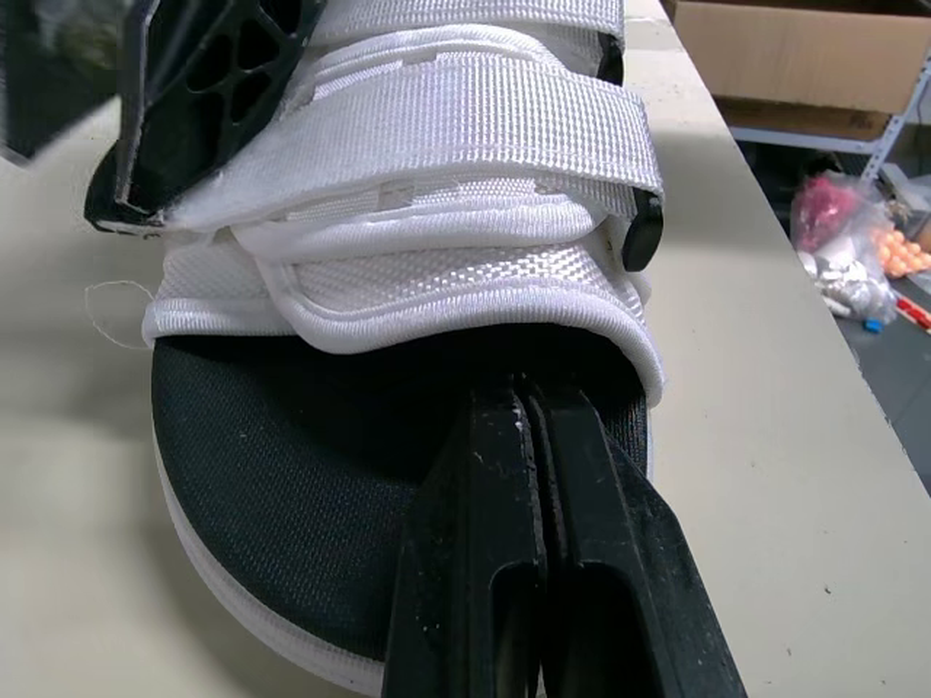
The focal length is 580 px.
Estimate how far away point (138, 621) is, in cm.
9.8
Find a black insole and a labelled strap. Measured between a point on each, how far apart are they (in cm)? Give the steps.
Black insole: at (298, 450), depth ≈ 9.8 cm
Labelled strap: at (460, 112), depth ≈ 9.0 cm
Difference in the image plane ≈ 6.1 cm
Depth difference = 9.8 - 9.0 = 0.8 cm
Distance = sqrt(difference in the image plane^2 + depth difference^2) = sqrt(6.1^2 + 0.8^2) = 6.2 cm
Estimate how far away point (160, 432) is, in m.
0.099
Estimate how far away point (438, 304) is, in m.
0.081
